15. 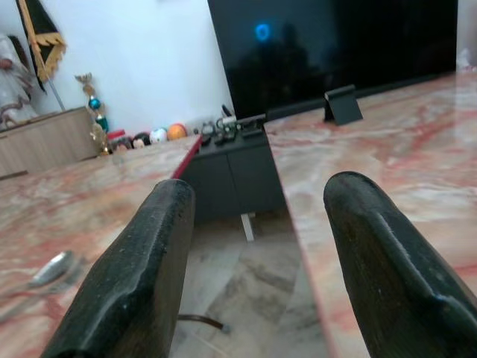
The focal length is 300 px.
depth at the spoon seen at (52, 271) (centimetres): 40
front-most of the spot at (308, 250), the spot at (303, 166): spot at (308, 250)
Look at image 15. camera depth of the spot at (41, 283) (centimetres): 39
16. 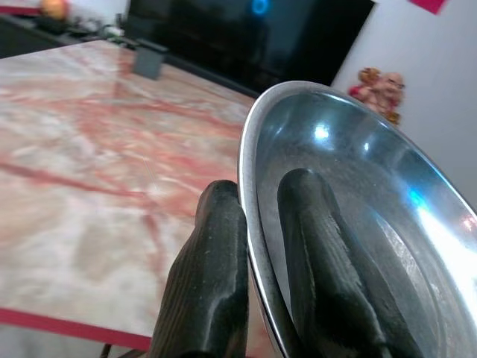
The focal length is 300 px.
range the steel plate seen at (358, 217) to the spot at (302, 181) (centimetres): 11
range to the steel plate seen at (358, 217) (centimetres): 18
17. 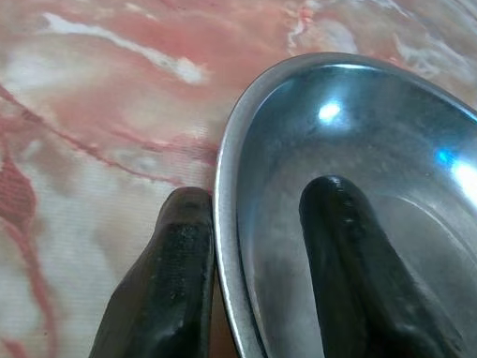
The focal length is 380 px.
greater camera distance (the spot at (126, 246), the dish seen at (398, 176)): dish seen at (398, 176)
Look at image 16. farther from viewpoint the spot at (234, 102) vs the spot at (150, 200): spot at (234, 102)
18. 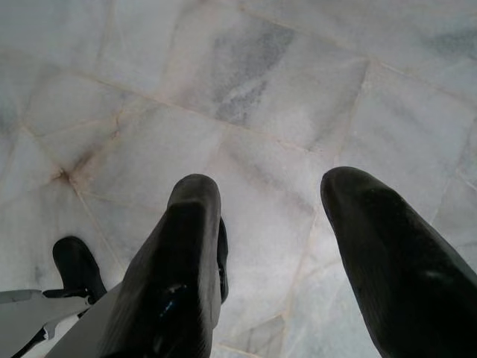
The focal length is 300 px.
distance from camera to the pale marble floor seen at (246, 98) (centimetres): 66
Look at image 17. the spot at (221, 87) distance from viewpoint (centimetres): 19
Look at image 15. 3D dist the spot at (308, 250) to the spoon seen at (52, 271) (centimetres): 33
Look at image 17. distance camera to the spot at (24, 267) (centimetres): 11
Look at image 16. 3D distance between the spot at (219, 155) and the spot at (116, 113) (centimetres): 19
